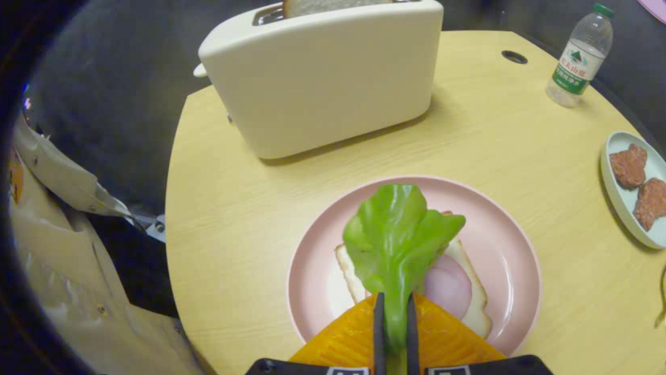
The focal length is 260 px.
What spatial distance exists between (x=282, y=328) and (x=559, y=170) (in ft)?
1.176

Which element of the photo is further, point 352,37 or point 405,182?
point 405,182

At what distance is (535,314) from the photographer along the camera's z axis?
0.133 m

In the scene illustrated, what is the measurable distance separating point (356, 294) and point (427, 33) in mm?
247

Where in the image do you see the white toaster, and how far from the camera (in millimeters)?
(328,78), 201 millimeters

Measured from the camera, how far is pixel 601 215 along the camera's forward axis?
0.183m

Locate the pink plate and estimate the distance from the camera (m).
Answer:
(505,233), 0.181 m

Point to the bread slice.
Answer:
(353,274)

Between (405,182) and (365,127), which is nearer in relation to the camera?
(405,182)

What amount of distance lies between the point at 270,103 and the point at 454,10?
25.14 inches

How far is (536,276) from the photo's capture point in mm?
149

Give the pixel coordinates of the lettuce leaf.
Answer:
(397, 238)

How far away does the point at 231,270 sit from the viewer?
0.234 metres

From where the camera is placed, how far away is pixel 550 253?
0.183m

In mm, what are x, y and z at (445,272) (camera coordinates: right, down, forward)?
(80, 73, 171)

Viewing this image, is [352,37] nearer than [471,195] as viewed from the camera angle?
Yes

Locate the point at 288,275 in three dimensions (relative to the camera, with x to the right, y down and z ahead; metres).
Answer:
(-0.037, 0.075, 0.189)

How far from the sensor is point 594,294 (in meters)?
0.143

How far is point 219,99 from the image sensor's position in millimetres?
390

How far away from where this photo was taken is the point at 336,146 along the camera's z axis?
29.0 centimetres

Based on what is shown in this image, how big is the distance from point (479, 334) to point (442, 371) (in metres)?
0.130
